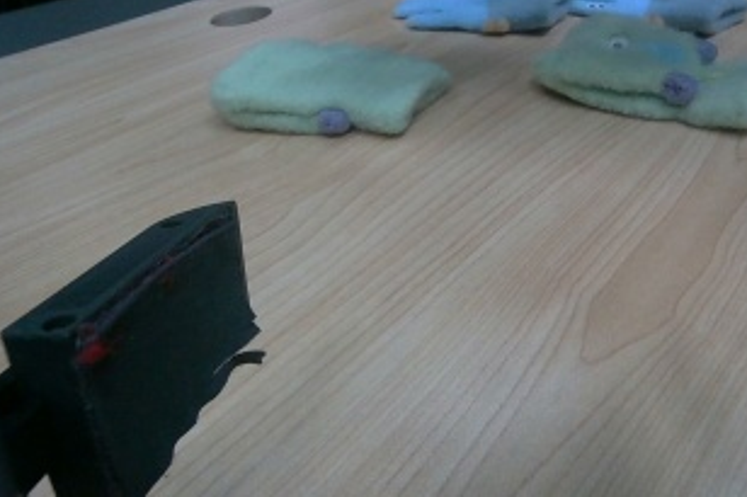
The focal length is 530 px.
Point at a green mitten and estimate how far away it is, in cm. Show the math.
Location: (301, 88)
Opposite edges: (217, 80), (435, 98)
Size in the image = sqrt((435 - 217)**2 + (98 - 80)**2) = 219 px
Real size ~ 11.0 cm
Distance from the camera = focal length * real size / size in the image = 530 * 11.0 / 219 = 26.6 cm
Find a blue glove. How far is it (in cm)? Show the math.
Location: (486, 8)
Opposite edges: (396, 8), (568, 8)
Size in the image = 568 - 396 = 172 px
Real size ~ 12.7 cm
Distance from the camera = focal length * real size / size in the image = 530 * 12.7 / 172 = 39.1 cm
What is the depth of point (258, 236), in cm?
20.4
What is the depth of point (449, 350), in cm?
15.6
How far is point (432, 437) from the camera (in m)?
0.135
